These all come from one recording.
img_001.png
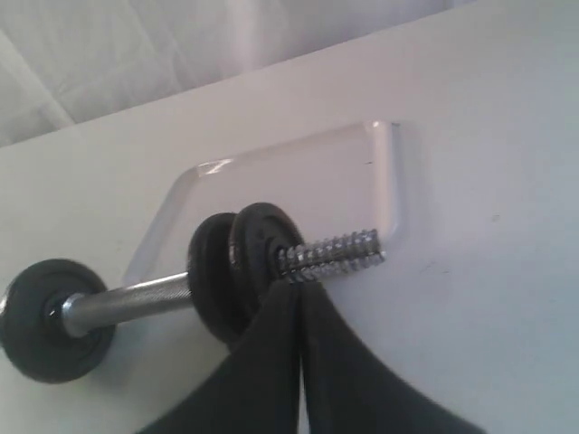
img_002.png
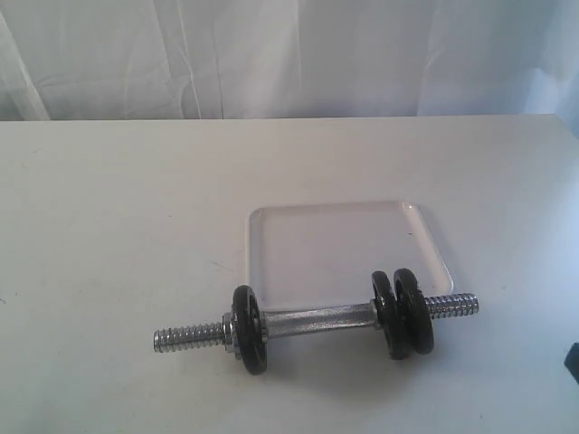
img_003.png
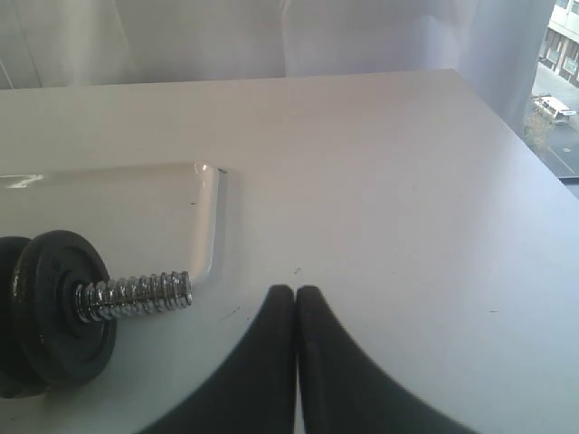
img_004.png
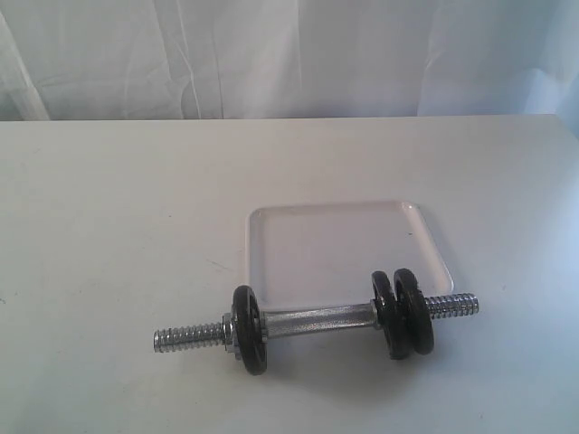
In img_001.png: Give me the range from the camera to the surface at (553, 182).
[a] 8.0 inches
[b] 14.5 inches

[b]

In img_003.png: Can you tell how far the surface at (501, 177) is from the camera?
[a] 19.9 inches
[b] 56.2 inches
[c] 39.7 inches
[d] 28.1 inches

[a]

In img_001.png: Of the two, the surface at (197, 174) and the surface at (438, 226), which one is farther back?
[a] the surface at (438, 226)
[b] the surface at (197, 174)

[b]

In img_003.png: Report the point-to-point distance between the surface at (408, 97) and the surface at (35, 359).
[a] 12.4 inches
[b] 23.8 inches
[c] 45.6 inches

[b]

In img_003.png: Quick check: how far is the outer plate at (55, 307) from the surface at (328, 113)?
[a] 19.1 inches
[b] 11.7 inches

[a]

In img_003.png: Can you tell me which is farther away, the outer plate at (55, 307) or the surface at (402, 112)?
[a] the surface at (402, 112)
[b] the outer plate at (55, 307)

[a]

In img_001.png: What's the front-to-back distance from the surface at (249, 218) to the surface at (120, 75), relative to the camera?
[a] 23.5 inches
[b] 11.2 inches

[a]

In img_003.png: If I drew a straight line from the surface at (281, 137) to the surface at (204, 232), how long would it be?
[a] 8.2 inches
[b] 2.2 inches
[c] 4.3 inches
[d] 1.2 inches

[a]

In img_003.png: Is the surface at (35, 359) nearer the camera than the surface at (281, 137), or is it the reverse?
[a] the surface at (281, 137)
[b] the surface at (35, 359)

[b]

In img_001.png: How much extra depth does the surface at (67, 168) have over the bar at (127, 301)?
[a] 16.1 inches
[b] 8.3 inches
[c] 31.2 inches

[a]

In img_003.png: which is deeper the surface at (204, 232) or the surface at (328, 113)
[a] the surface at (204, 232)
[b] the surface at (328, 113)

[b]

